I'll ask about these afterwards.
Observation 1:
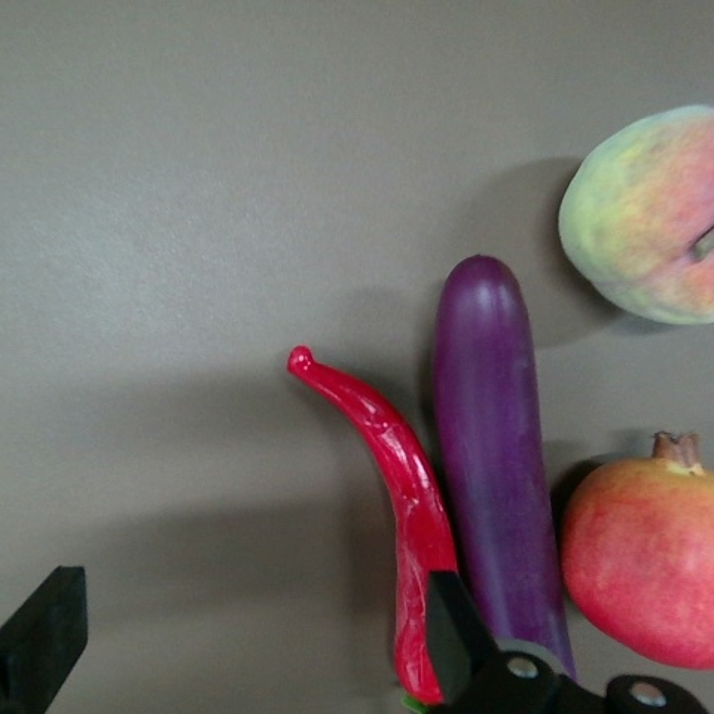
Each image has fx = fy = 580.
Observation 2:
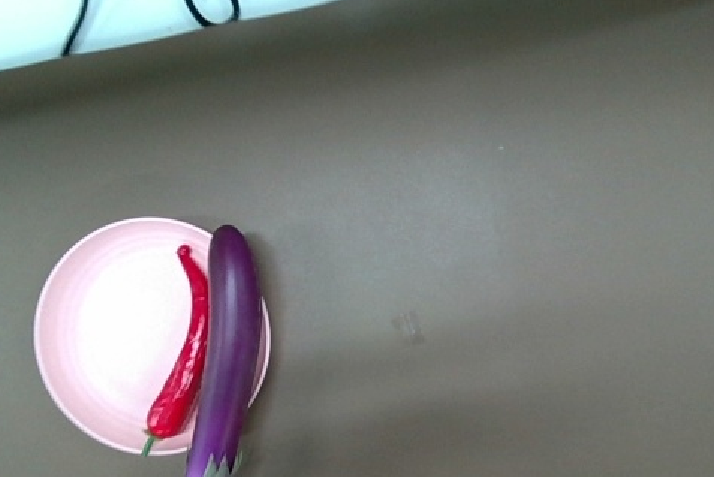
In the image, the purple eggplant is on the left.
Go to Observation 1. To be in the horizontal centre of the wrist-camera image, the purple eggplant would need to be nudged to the left.
